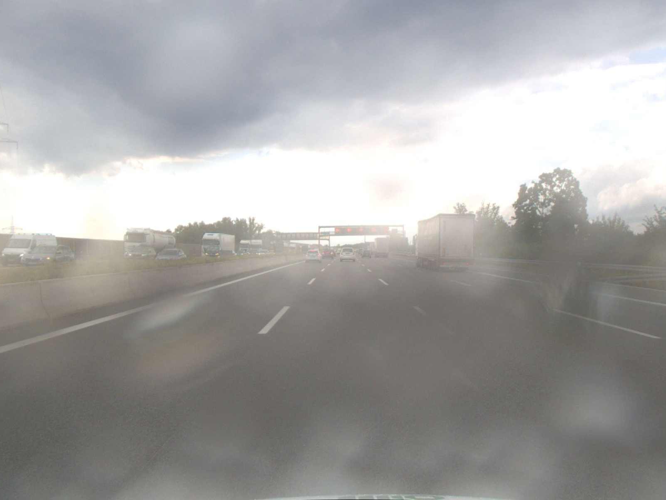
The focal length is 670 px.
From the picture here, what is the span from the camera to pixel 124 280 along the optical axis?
19920mm

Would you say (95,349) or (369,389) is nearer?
(369,389)

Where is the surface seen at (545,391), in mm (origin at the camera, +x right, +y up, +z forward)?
(2320, -1465, 7259)

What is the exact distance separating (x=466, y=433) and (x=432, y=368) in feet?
10.0

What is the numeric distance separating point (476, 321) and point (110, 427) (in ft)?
32.0

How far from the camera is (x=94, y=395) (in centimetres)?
719

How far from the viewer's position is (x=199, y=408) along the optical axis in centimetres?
649

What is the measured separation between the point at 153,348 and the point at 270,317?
4999mm

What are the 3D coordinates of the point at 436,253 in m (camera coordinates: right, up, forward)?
(7.54, -0.21, 48.47)

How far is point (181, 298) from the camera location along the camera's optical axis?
68.4 feet

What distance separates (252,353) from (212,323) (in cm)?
420

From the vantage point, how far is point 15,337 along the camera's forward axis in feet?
38.8

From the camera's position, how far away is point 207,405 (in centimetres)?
663

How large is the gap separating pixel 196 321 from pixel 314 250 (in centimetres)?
6089

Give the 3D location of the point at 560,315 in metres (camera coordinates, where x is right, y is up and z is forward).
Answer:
(5.37, -1.48, 15.74)

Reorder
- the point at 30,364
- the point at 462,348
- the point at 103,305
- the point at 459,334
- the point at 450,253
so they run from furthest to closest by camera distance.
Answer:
the point at 450,253 > the point at 103,305 > the point at 459,334 > the point at 462,348 > the point at 30,364

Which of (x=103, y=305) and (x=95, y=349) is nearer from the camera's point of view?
(x=95, y=349)

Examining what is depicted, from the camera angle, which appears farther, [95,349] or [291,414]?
[95,349]

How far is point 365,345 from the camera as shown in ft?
34.8

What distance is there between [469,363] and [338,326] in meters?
4.69

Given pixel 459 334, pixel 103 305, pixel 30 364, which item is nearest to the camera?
pixel 30 364

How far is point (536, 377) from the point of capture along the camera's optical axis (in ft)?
26.4

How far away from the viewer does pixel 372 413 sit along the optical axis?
622cm
